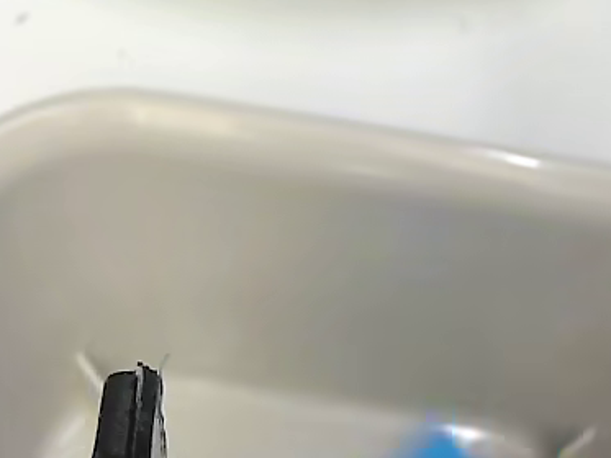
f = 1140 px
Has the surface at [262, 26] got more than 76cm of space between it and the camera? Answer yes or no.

no

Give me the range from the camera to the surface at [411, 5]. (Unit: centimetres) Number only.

36.0

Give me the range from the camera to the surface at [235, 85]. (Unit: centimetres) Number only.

33.7

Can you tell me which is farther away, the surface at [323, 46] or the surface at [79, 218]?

surface at [323, 46]

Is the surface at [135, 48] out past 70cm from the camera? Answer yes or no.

no

